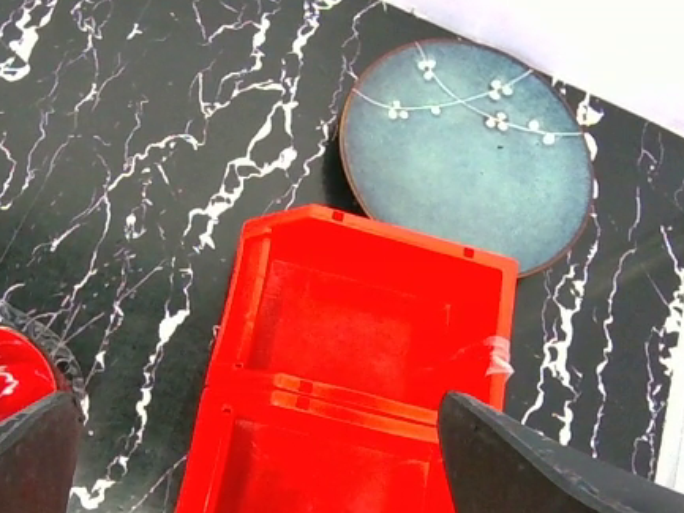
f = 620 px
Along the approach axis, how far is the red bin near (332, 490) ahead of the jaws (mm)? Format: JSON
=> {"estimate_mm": 109}
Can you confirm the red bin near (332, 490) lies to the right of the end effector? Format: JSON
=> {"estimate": true}
